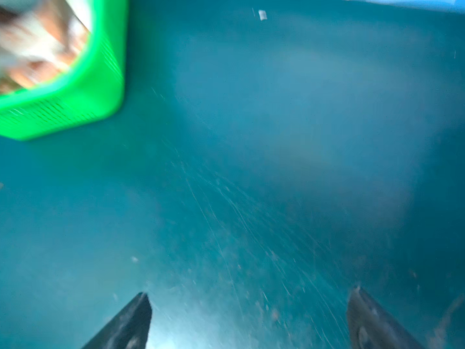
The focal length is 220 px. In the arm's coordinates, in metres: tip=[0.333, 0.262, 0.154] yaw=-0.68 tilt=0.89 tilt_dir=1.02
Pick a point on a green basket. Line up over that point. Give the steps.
Green basket: pixel (84, 94)
Going straight down, the gripper lands at: (259, 293)
Offset right in the picture ~ -0.209 m
Offset up in the picture ~ 0.218 m
Picture right, in the arm's axes = (cos(yaw), sin(yaw)) = (cos(-0.68), sin(-0.68)) = (0.778, -0.629)
Picture up, in the arm's axes = (-sin(yaw), cos(yaw)) = (0.629, 0.778)
Move = offset right * picture right + offset up * picture up = -0.209 * (0.778, -0.629) + 0.218 * (0.629, 0.778) = (-0.025, 0.301) m
Target = tip + move = (0.333, 0.262) + (-0.025, 0.301) = (0.308, 0.563) m
Length of the move = sqrt((-0.025)**2 + 0.301**2) = 0.302 m
Already lined up (within 0.02 m)? 0.302 >= 0.02, so no
